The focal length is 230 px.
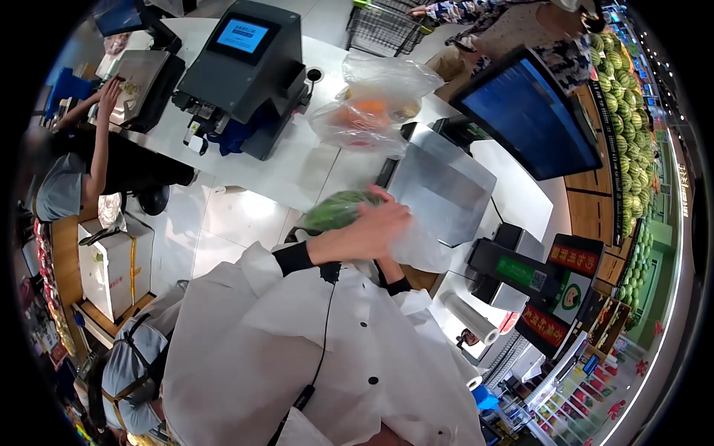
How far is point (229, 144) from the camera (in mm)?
575

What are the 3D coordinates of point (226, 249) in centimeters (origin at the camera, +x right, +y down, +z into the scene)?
(-92.3, 13.7, 136.2)

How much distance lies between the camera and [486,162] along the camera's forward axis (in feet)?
2.782

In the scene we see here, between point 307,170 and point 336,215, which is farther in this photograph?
point 307,170

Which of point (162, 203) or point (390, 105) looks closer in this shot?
point (390, 105)

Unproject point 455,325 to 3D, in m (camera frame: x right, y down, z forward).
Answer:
(0.473, 0.484, 1.009)

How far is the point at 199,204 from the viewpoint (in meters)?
1.299

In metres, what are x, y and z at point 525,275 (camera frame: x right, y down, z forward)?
(0.550, 0.155, 0.612)

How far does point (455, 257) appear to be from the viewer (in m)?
0.890

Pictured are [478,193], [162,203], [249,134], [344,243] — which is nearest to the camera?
[344,243]

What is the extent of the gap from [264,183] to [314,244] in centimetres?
41.5

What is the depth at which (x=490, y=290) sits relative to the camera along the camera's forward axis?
2.764 ft

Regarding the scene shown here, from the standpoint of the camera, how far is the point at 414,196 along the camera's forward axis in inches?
25.53

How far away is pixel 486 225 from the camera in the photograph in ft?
2.962

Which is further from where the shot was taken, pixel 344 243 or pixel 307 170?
pixel 307 170

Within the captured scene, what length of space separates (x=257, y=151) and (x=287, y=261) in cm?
42.3

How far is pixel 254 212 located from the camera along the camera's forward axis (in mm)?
1381

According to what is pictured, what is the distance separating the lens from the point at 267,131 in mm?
597

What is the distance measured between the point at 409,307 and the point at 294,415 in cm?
34.5

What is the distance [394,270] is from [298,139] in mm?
514

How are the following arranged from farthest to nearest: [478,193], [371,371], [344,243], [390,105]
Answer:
[478,193]
[390,105]
[344,243]
[371,371]

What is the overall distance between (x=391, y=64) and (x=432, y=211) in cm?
43.8

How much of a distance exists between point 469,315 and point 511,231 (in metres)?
0.413
